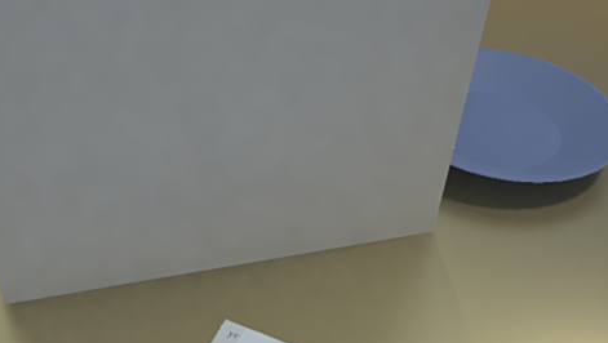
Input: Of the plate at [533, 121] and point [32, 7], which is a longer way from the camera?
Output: The plate at [533, 121]
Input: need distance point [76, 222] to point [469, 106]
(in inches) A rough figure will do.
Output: 15 in
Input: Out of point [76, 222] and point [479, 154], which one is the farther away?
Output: Point [479, 154]
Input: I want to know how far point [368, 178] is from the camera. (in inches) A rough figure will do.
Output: 18 in
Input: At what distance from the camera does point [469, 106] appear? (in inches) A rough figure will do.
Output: 25 in
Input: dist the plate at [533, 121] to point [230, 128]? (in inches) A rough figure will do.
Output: 13 in
